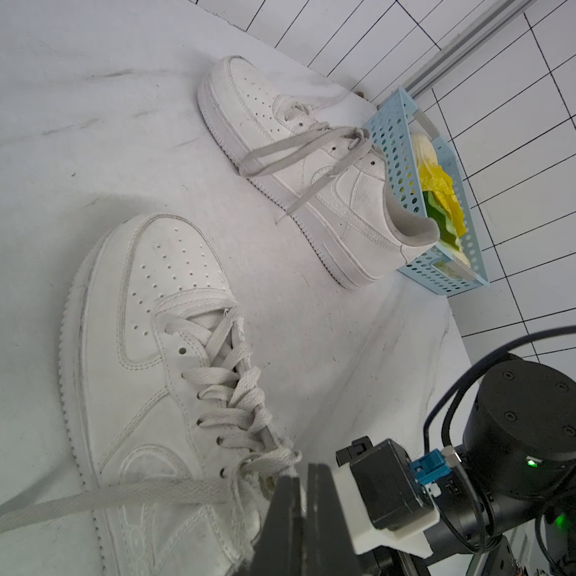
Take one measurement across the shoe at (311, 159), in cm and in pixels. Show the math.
Real size ≈ 26.2 cm
Edges: (221, 60), (406, 264)
Size in pixels = sqrt((406 - 221)^2 + (264 - 60)^2) = 275 px
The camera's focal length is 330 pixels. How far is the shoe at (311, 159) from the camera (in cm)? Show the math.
Distance = focal length * real size / size in pixels = 330 * 26.2 / 275 = 31.4 cm
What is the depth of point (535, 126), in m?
0.549
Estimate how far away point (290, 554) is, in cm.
6.5
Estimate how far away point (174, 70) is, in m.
0.324
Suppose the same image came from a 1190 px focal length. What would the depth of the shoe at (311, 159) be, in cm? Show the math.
Distance = focal length * real size / size in pixels = 1190 * 26.2 / 275 = 113.4 cm
